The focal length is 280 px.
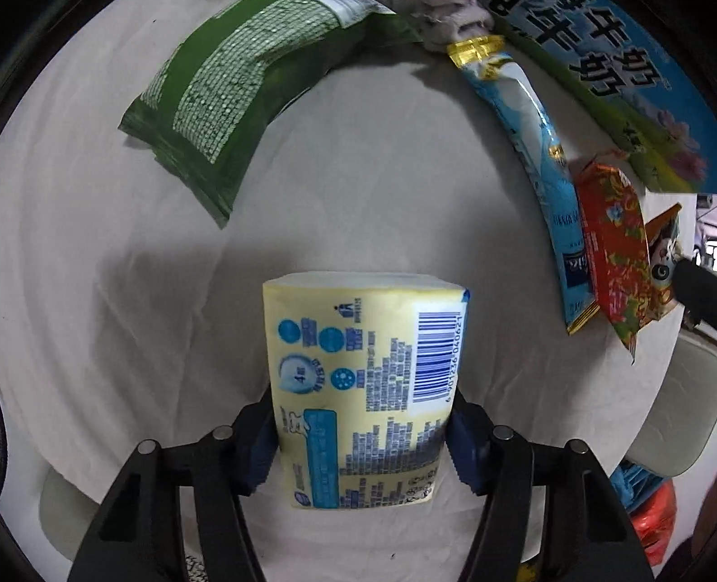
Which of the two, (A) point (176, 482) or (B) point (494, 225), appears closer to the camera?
(A) point (176, 482)

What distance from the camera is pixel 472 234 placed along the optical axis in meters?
0.11

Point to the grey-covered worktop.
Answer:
(88, 314)

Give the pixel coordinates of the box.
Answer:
(630, 88)

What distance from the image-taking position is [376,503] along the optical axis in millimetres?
84

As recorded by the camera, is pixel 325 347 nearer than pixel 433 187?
Yes

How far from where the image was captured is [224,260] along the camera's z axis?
4.00 inches

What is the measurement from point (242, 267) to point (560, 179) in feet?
0.48

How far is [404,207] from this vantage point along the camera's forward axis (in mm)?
109

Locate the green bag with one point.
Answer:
[222, 97]

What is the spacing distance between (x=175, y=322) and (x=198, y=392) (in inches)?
1.23

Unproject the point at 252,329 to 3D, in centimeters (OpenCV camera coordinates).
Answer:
(-4.1, 1.4, 10.0)

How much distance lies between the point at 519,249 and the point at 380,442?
0.10 m

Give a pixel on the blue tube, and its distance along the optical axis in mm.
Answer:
(534,147), 94 mm

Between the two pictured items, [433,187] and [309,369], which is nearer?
[309,369]

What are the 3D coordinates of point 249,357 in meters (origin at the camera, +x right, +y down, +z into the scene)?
(-0.043, 0.026, 0.100)

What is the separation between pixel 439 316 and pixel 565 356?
95 millimetres

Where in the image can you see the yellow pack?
(366,390)

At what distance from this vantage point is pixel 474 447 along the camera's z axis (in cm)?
6.8

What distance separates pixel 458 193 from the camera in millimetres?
109

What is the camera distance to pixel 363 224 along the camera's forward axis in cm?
10.7

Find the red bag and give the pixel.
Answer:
(619,250)

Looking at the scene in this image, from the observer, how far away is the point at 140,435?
0.09 meters
